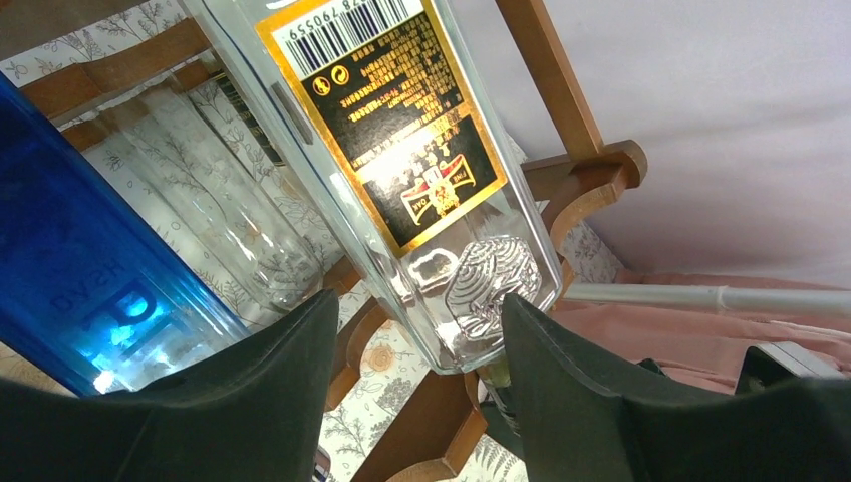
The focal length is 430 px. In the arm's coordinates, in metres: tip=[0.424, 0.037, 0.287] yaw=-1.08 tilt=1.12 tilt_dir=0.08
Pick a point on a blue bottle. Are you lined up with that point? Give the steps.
Blue bottle: at (113, 318)
Where the gripper would land if it went straight down: (421, 299)
Gap right in the picture ≈ -0.079 m
Gap up in the picture ≈ -0.009 m
Picture right, in the arm's axes = (cos(yaw), sin(yaw)) = (cos(-1.08), sin(-1.08)) = (0.471, -0.882)
Picture up, in the arm's axes = (-sin(yaw), cos(yaw)) = (0.882, 0.471)
Move = gap right * picture right + gap up * picture up = -0.079 * (0.471, -0.882) + (-0.009) * (0.882, 0.471) = (-0.045, 0.065) m
New position = tip + move = (0.424, 0.037) + (-0.045, 0.065) = (0.379, 0.102) m
Length of the move = sqrt((-0.045)^2 + 0.065^2) = 0.079 m
Lined up (within 0.02 m)? 0.079 >= 0.02, so no
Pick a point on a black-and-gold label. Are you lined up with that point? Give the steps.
Black-and-gold label: at (382, 90)
Where the gripper would land if it went straight down: (421, 299)
Gap right in the picture ≈ -0.032 m
Gap up in the picture ≈ 0.058 m
Picture right, in the arm's axes = (cos(yaw), sin(yaw)) = (cos(-1.08), sin(-1.08)) = (0.471, -0.882)
Picture up, in the arm's axes = (-sin(yaw), cos(yaw)) = (0.882, 0.471)
Move = gap right * picture right + gap up * picture up = -0.032 * (0.471, -0.882) + 0.058 * (0.882, 0.471) = (0.036, 0.056) m
New position = tip + move = (0.424, 0.037) + (0.036, 0.056) = (0.460, 0.093) m
Length of the move = sqrt(0.036^2 + 0.056^2) = 0.067 m
Lined up (within 0.02 m)? 0.067 >= 0.02, so no
